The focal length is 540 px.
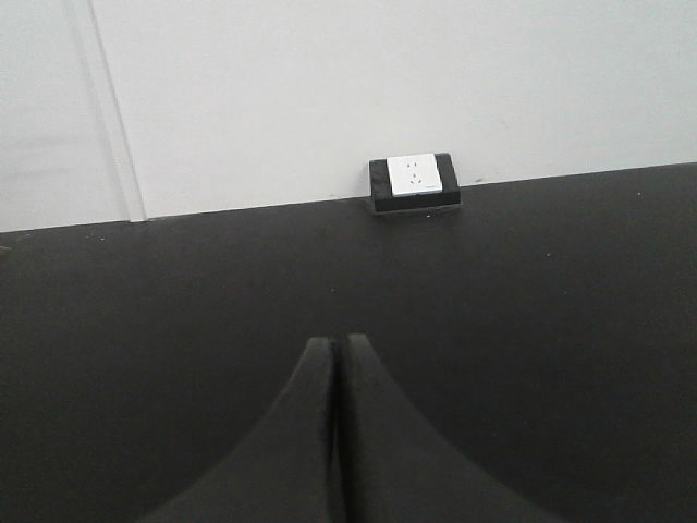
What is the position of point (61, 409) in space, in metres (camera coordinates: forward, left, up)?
(0.507, 0.260, -0.162)

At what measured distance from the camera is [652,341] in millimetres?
529

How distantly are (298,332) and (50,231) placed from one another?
1.956ft

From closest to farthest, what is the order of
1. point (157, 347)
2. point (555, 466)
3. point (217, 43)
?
point (555, 466) < point (157, 347) < point (217, 43)

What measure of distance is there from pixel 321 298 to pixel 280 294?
5.6 cm

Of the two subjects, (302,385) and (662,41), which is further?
(662,41)

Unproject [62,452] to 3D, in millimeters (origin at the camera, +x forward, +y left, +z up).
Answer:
(455, 233, -183)

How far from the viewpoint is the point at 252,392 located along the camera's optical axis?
50.9 cm

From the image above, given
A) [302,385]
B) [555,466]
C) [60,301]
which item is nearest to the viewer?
[302,385]

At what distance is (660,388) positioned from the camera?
1.536ft

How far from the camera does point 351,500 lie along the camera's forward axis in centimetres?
9.7

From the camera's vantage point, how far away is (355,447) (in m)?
0.087

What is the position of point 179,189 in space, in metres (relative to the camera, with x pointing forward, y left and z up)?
(0.971, 0.288, 0.085)

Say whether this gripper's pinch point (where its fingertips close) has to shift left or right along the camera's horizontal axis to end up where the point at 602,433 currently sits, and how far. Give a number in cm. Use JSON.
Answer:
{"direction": "right", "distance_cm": 20.9}

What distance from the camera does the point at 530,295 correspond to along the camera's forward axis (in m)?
0.626

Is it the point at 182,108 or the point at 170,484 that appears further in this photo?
the point at 182,108

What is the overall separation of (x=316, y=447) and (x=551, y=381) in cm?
46.8

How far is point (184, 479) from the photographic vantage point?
0.420m

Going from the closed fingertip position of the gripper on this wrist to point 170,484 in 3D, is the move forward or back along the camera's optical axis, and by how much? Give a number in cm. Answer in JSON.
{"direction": "forward", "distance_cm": 29.5}

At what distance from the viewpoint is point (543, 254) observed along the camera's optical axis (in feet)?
2.352

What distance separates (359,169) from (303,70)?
202 mm

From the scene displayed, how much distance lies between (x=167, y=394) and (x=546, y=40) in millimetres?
799

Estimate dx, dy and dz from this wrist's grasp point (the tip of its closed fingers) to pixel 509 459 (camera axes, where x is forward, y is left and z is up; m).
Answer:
(0.292, -0.130, -0.140)

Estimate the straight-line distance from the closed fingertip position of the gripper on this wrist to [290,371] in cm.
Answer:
42.9

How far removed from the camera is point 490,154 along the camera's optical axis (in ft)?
3.233

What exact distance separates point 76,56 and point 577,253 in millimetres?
807

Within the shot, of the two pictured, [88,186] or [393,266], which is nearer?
[393,266]
